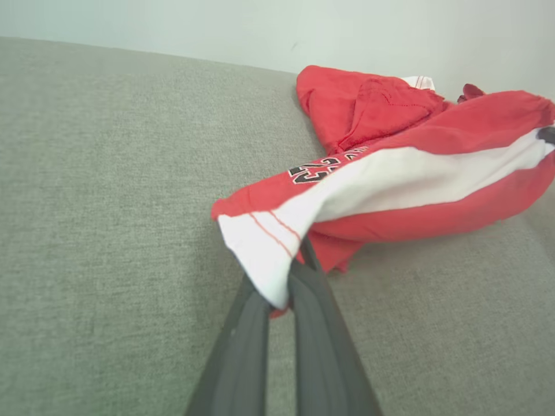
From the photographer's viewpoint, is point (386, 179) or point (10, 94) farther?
point (10, 94)

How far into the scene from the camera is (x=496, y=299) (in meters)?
0.189

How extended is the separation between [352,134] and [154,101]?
0.540 ft

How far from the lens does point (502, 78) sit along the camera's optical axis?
740 mm

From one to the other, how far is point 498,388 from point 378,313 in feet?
0.279

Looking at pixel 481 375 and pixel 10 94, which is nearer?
pixel 481 375

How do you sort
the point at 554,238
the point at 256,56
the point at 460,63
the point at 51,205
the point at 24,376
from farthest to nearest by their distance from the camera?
the point at 460,63 > the point at 256,56 > the point at 554,238 > the point at 51,205 > the point at 24,376

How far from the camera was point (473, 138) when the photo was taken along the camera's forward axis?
197 millimetres

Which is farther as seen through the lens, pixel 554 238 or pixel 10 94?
pixel 554 238

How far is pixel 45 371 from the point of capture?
0.335 ft

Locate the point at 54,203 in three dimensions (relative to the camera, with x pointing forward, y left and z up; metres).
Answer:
(0.146, 0.119, 0.002)

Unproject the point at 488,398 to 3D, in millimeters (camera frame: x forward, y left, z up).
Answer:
(145, -119, -108)

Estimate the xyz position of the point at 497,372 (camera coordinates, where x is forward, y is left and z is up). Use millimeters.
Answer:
(156, -132, -99)

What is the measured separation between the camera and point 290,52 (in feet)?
1.804

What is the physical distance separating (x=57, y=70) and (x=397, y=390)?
34.4 cm

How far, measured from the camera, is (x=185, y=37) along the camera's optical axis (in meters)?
0.483

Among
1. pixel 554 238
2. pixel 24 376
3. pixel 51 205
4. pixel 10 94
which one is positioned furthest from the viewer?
pixel 554 238

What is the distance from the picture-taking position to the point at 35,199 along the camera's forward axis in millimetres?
145

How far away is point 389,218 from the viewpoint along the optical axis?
0.473 ft

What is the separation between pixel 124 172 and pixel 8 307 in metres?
0.090

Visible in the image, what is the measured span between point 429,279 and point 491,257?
0.076 metres

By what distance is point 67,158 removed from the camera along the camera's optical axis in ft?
0.551

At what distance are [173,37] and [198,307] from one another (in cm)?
50.3
